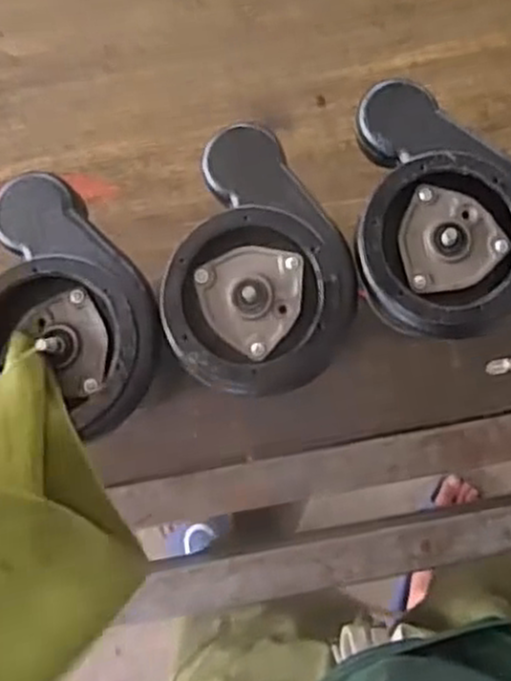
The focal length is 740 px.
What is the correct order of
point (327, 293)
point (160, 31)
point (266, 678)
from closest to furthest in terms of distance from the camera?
point (327, 293), point (266, 678), point (160, 31)

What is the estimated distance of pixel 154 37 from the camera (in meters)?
0.681

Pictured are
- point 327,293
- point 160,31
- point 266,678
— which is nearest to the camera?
point 327,293

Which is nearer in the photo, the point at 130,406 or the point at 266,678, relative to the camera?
the point at 130,406

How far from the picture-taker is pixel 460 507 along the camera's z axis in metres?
1.389

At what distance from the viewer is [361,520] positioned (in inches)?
56.36

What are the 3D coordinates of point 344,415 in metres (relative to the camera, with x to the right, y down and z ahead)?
(0.074, 0.058, 0.626)

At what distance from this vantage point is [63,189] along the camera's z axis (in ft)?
1.597

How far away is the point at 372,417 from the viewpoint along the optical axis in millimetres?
628

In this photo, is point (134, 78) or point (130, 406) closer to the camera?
point (130, 406)

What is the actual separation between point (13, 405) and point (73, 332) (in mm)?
58

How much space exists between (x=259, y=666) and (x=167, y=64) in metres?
0.512

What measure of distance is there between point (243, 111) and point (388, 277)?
289 millimetres

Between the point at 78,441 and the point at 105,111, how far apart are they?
1.132 ft

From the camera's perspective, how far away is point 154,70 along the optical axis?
67.8 centimetres

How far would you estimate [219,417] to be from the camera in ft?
2.107

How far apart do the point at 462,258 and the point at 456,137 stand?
0.079 m

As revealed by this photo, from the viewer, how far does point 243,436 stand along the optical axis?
63.9 centimetres

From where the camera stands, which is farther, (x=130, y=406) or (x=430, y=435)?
(x=430, y=435)

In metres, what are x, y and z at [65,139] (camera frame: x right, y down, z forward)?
(-0.175, -0.187, 0.680)

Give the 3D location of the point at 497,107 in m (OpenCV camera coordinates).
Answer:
(0.222, -0.214, 0.643)

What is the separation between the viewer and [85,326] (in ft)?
1.623

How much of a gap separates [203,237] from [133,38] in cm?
32.2
